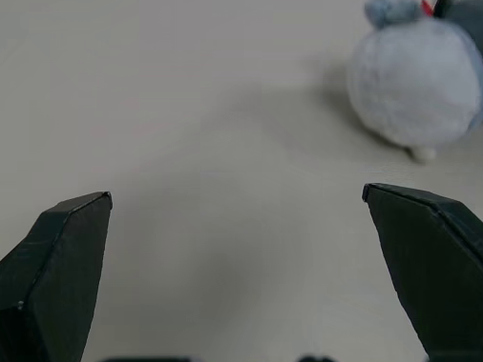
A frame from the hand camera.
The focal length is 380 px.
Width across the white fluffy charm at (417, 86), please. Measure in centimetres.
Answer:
About 7 cm.
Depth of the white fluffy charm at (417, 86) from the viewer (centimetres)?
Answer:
About 18 cm.
